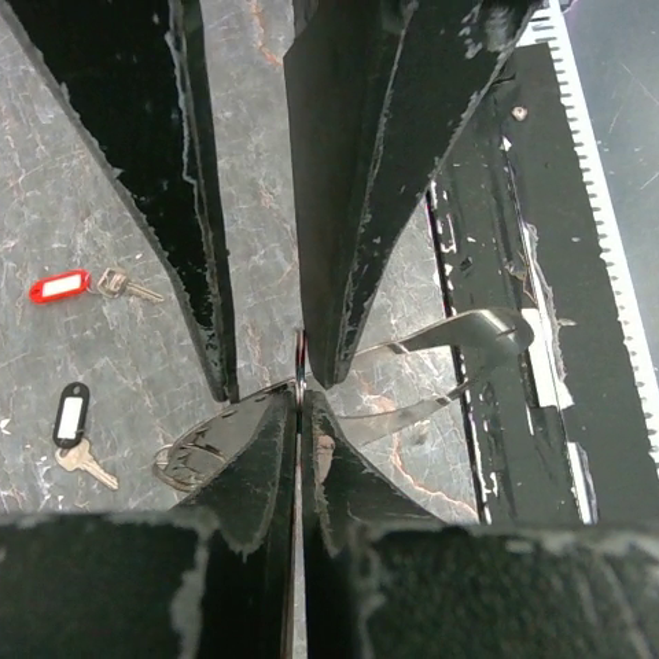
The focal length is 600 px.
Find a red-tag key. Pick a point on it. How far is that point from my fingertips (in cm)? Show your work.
Where the fingertips would meet: at (299, 405), depth ≈ 14.9 cm
Red-tag key: at (76, 284), depth ≈ 45.2 cm
Forward = object depth − fingertip depth = 45.2 − 14.9 = 30.3 cm
Right of the fingertips ≈ -17.4 cm
Down from the fingertips ≈ -5.4 cm
Straight-line distance = √(forward² + right² + down²) = √(30.3² + (-17.4)² + (-5.4)²) = 35.4 cm
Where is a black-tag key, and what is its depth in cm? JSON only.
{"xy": [72, 424], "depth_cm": 42.5}
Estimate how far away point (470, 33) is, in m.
0.070
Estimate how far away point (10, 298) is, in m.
0.461
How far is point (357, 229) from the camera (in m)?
0.093
